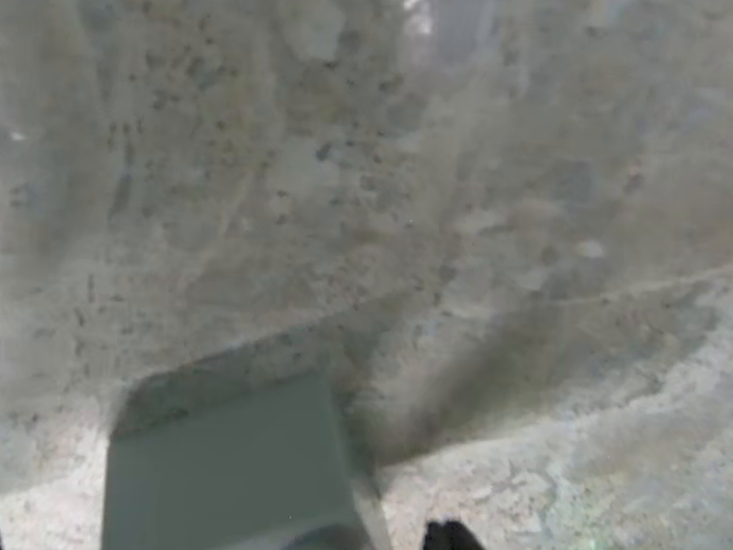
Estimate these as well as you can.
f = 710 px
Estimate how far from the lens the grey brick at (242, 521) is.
Approx. 3.3 inches
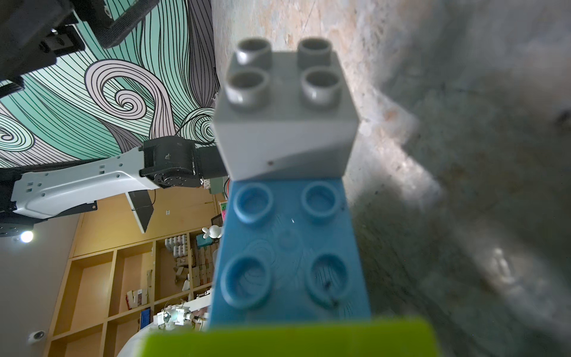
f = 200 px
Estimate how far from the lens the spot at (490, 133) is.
Approx. 1.8 inches
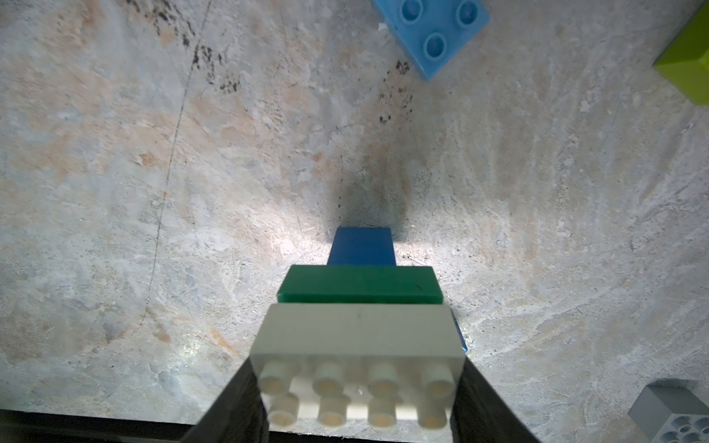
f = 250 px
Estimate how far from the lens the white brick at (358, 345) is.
Approx. 3.0 inches
